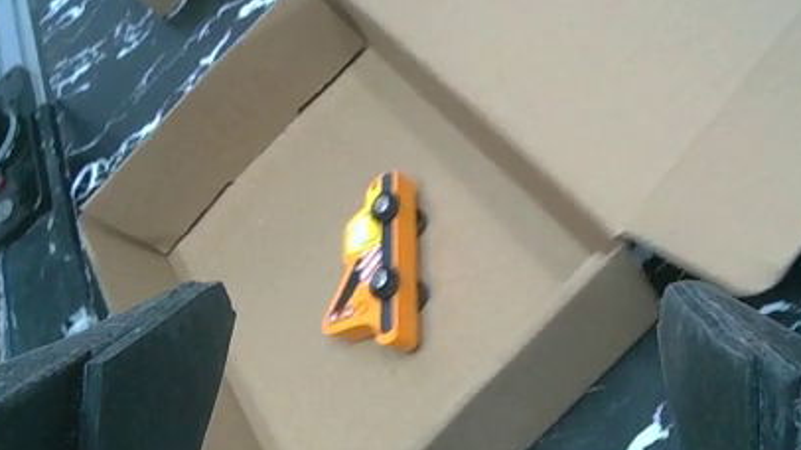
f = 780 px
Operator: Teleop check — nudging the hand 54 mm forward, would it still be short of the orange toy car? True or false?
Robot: true
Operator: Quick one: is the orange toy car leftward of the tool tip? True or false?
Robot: true
